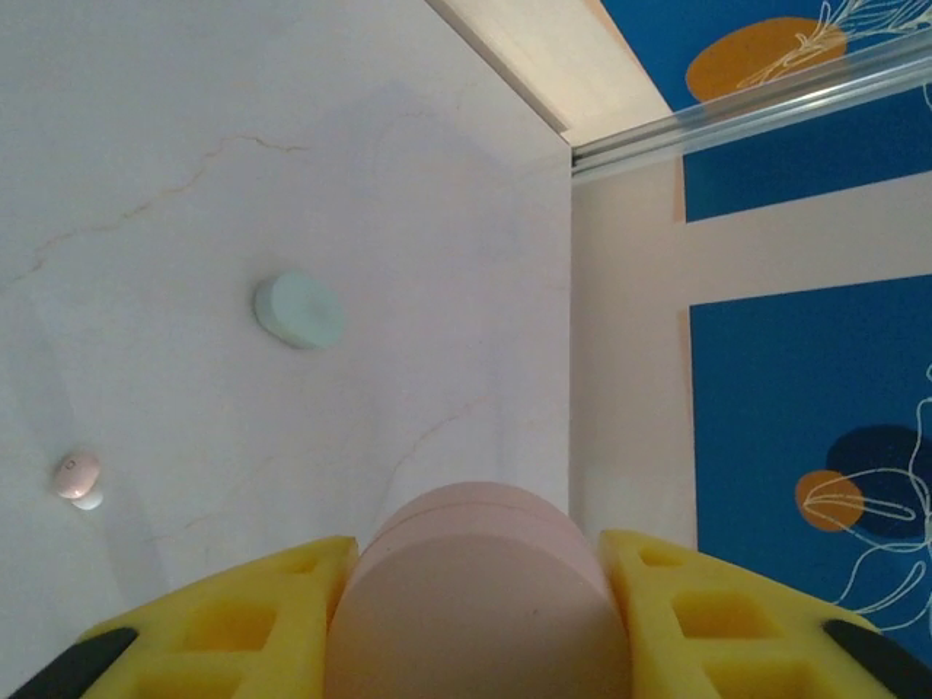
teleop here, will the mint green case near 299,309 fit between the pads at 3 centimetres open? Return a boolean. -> False
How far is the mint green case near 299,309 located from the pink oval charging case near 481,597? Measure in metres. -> 0.319 metres.
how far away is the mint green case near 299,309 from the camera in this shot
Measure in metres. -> 0.367 metres.
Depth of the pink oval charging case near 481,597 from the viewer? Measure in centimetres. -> 7.3 centimetres.
